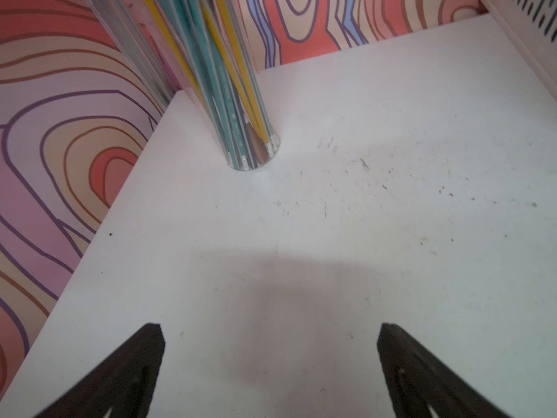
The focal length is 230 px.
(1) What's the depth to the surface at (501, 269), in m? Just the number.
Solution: 0.150
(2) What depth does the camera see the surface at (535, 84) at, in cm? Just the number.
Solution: 21.6
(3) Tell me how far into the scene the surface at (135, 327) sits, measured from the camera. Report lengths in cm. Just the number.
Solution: 19.4
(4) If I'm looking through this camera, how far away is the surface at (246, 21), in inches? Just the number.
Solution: 13.8
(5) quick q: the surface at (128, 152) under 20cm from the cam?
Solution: No
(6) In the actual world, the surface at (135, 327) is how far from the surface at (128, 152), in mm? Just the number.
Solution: 289
